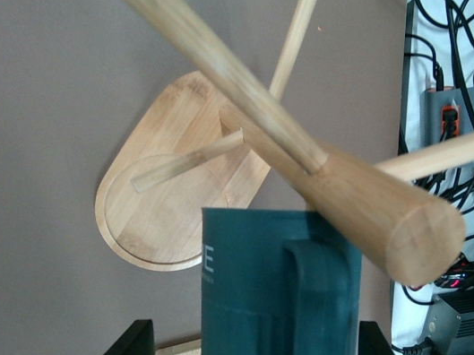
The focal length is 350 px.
Along its own axes, the gripper should go toward the cup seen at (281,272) by 0.01 metres right and 0.04 metres up.
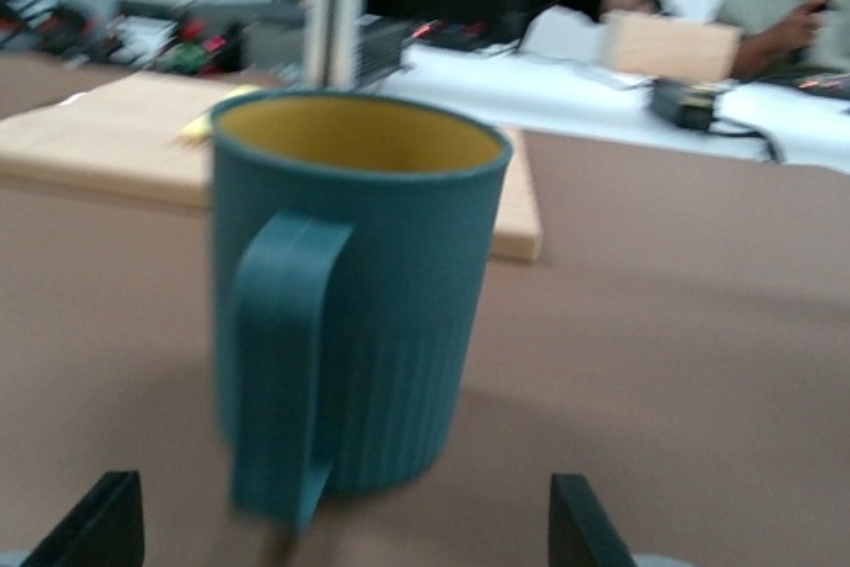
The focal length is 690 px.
Along its own axes, the gripper should go toward the cup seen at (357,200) by 0.00 metres right and 0.07 metres up.
